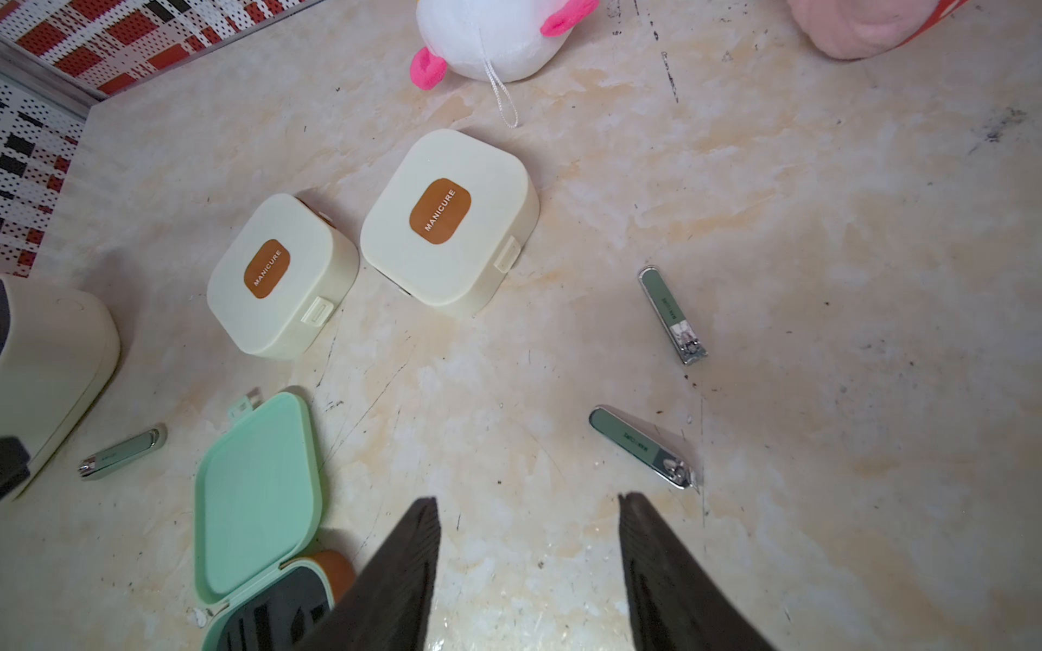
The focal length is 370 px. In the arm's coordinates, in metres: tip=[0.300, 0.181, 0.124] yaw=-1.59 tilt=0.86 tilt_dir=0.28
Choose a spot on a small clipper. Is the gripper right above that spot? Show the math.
Small clipper: at (692, 351)
Spot straight below the gripper: (594, 495)
Offset right in the image ≈ 0.058 m
Offset up in the image ≈ 0.068 m
Image right, in the arm's axes = (cos(yaw), sin(yaw)) = (cos(-1.59), sin(-1.59)) = (-0.019, -1.000)
Image up, in the arm's axes = (-sin(yaw), cos(yaw)) = (1.000, -0.019)
Move = offset right × image right + offset up × image up = 0.058 × (-0.019, -1.000) + 0.068 × (1.000, -0.019) = (0.067, -0.059) m
New position = tip + move = (0.300, 0.181) + (0.067, -0.059) = (0.367, 0.122) m
Length of the move = √(0.067² + (-0.059)²) = 0.089 m
Lined up (within 0.02 m)? 0.089 ≥ 0.02, so no
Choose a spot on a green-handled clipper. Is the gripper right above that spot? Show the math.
Green-handled clipper: at (638, 437)
Spot straight below the gripper: (594, 495)
Offset right in the image ≈ 0.025 m
Offset up in the image ≈ 0.027 m
Image right, in the arm's axes = (cos(yaw), sin(yaw)) = (cos(-1.59), sin(-1.59)) = (-0.019, -1.000)
Image up, in the arm's axes = (-sin(yaw), cos(yaw)) = (1.000, -0.019)
Move = offset right × image right + offset up × image up = 0.025 × (-0.019, -1.000) + 0.027 × (1.000, -0.019) = (0.027, -0.026) m
New position = tip + move = (0.300, 0.181) + (0.027, -0.026) = (0.327, 0.155) m
Length of the move = √(0.027² + (-0.026)²) = 0.037 m
Lined up (within 0.02 m)? 0.037 ≥ 0.02, so no
